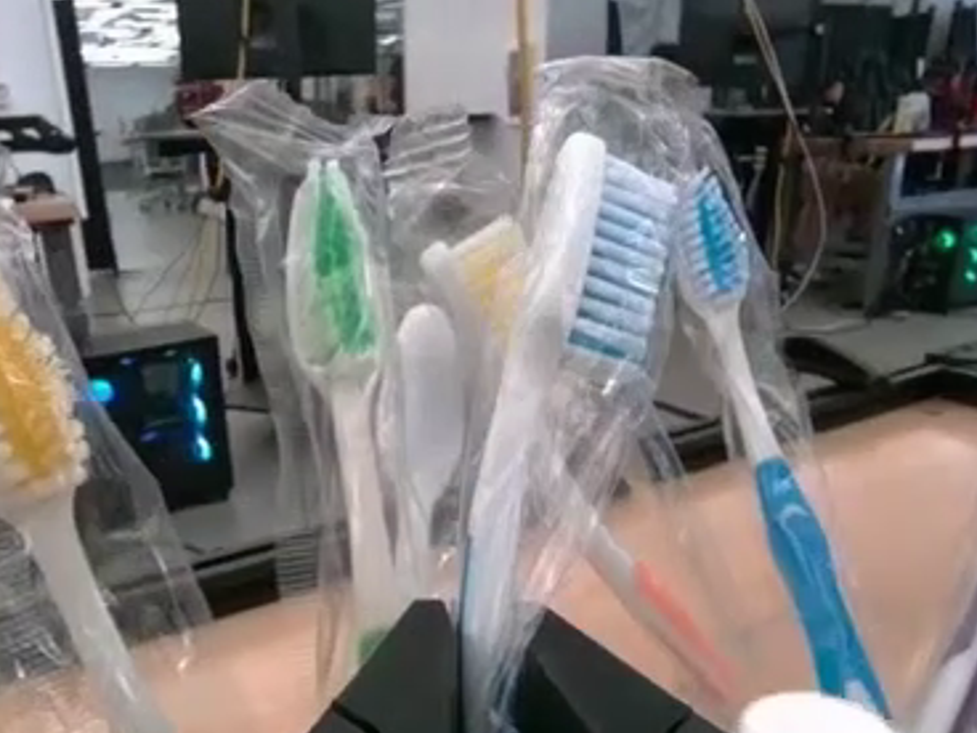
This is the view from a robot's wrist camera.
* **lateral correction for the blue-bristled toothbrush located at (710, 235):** right
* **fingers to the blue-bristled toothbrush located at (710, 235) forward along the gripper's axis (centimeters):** 8.2
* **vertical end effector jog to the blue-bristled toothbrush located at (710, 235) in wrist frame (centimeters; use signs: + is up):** 4.4
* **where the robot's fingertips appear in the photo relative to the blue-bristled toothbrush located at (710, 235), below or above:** below
